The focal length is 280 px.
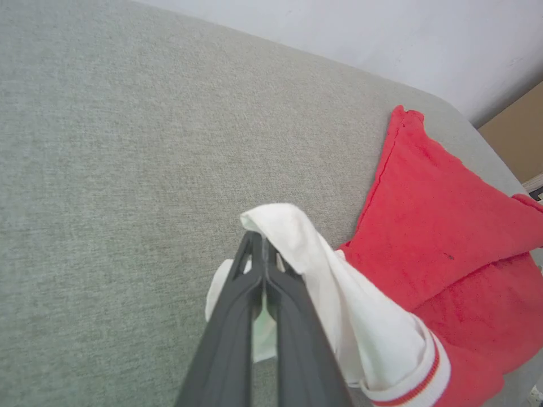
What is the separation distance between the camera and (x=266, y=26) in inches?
19.29

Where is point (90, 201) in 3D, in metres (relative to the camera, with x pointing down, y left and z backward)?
(-0.001, 0.090, -0.139)

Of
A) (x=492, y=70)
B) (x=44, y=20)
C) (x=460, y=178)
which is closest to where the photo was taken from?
(x=44, y=20)

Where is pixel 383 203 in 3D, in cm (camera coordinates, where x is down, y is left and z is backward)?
(0.0, -9.4, -23.5)

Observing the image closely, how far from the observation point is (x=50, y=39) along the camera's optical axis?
0.19 m

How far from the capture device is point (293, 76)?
1.022ft

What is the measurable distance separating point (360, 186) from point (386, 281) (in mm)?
89

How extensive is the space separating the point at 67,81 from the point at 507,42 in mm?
972

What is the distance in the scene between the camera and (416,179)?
277mm

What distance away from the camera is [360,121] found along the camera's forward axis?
31.1cm

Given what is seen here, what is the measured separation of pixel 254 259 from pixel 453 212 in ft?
0.84

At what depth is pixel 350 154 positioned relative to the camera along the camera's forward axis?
10.36 inches

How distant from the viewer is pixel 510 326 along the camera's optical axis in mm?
216

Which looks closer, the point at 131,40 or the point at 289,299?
the point at 289,299

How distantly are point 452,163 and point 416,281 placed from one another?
0.689ft

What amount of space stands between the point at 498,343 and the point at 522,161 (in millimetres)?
923

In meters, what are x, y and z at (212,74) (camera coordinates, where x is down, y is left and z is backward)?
(-0.113, 0.051, -0.242)

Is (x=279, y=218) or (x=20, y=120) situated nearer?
(x=279, y=218)

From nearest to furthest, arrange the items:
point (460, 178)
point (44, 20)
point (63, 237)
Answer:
point (63, 237) < point (44, 20) < point (460, 178)

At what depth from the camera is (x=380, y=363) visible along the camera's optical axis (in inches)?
3.93

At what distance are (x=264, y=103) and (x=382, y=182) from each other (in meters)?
0.13

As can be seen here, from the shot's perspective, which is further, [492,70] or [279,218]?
[492,70]

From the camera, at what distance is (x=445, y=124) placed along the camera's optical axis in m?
0.49
